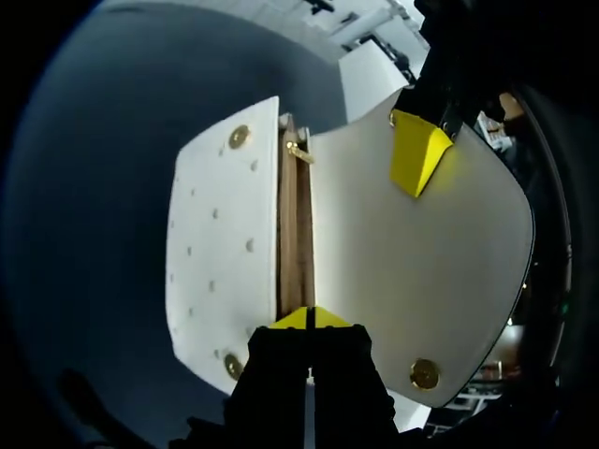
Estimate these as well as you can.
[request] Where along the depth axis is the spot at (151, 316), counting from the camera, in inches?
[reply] approximately 5.4 inches
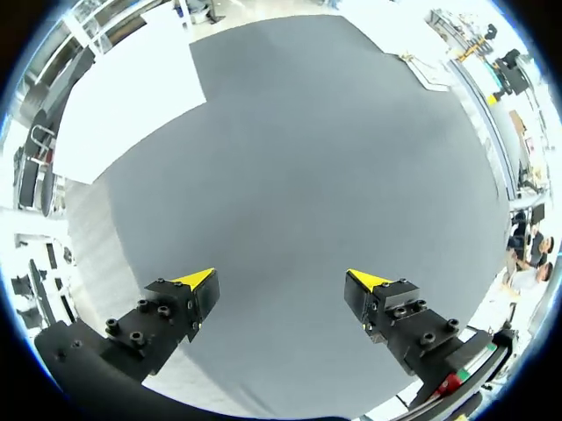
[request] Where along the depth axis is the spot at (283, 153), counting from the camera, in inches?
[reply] approximately 12.6 inches
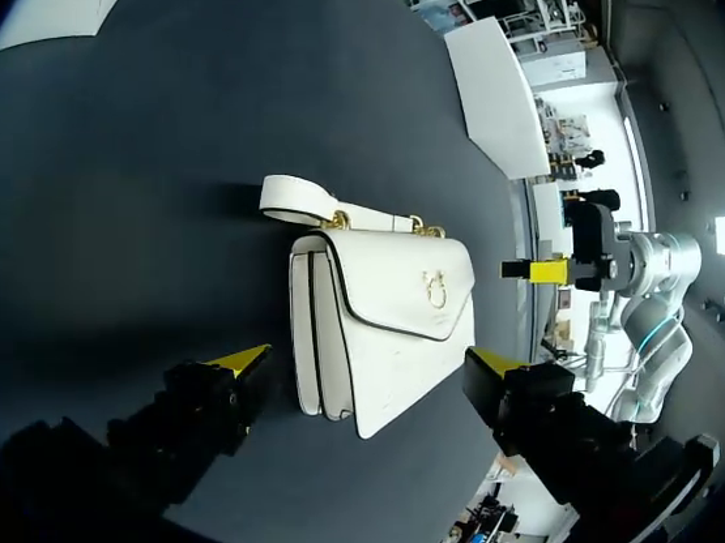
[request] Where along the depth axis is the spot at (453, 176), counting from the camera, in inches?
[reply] approximately 16.2 inches
